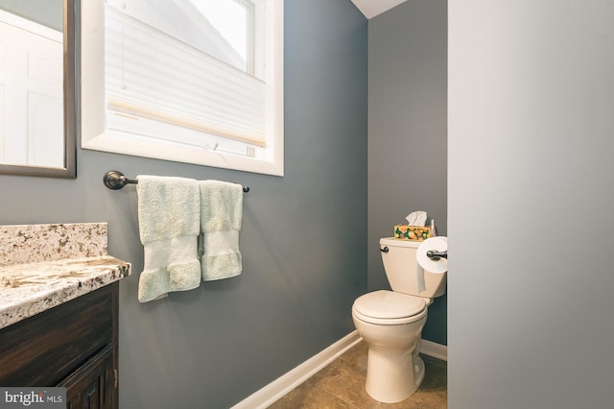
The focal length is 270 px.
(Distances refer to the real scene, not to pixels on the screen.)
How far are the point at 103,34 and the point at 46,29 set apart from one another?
0.15 metres

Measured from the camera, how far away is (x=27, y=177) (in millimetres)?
762

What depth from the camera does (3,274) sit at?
615 mm

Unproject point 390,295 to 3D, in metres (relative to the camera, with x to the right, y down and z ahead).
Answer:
(0.53, 0.58, 1.70)

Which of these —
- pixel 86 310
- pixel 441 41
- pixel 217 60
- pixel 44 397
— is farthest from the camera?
pixel 441 41

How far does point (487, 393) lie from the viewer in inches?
35.8

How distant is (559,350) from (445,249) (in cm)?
58

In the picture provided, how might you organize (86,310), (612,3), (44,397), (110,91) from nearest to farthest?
1. (44,397)
2. (86,310)
3. (612,3)
4. (110,91)

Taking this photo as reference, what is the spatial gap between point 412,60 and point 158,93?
1.80 m

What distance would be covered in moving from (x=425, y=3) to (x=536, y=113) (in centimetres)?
163

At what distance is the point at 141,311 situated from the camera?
0.99m

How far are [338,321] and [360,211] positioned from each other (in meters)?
0.85

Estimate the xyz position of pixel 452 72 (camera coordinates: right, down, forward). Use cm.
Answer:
(54, -49, 100)

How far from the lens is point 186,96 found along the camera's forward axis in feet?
3.90

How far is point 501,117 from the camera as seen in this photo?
907 millimetres

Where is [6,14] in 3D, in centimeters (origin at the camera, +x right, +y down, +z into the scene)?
(-81, -51, 72)

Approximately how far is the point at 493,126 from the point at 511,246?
41cm

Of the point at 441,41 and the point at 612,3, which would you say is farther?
the point at 441,41

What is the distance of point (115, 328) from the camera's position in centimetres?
66

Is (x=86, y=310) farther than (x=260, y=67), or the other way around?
(x=260, y=67)

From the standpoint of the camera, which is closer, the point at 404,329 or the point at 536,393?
the point at 536,393

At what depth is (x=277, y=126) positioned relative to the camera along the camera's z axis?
1.51 meters

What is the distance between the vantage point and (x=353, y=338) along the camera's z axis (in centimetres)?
206
